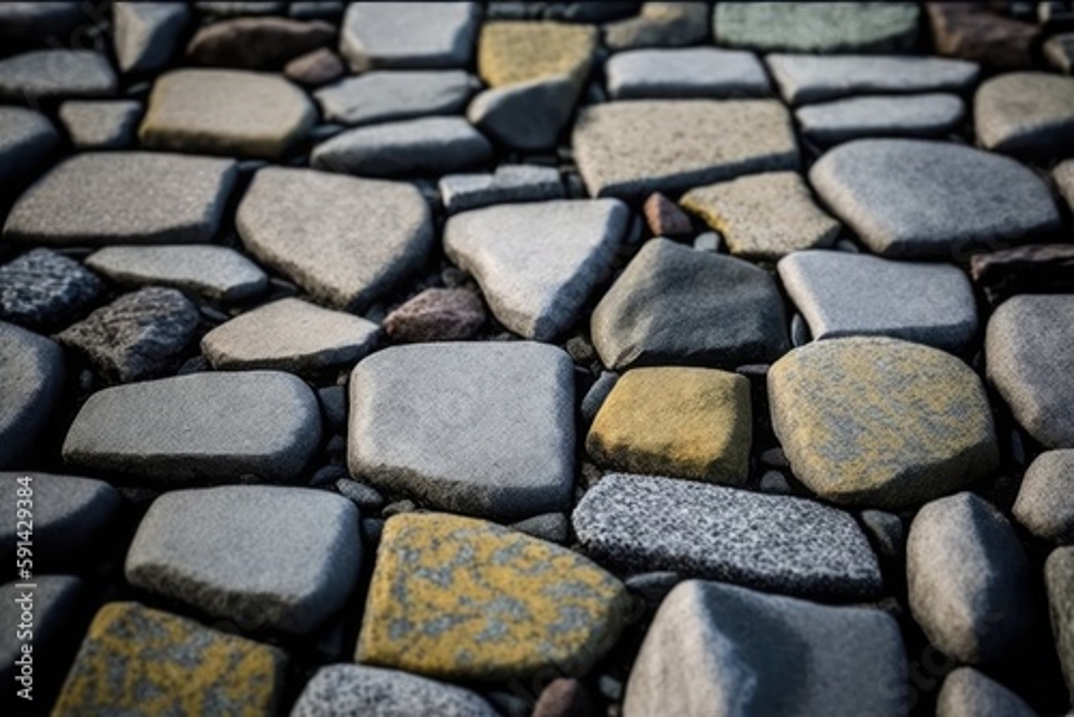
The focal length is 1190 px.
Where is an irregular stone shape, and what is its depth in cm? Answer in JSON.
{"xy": [727, 537], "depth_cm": 62.0}
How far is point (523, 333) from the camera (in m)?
0.75
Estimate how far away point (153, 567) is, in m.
0.60
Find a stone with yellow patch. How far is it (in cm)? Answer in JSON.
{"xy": [484, 602], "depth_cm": 59.0}
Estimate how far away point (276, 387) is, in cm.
69.0
